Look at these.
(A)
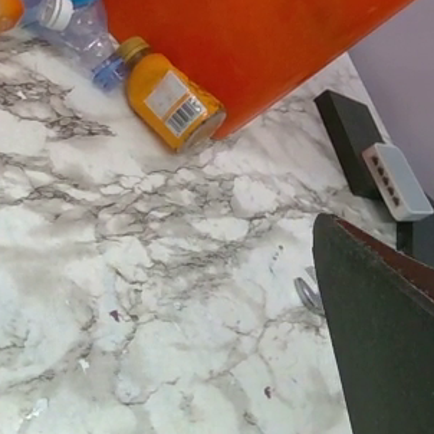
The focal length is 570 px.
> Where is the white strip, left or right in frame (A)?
Right.
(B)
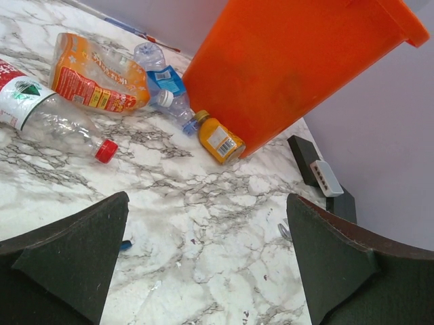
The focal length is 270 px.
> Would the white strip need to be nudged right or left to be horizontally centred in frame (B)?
Left.
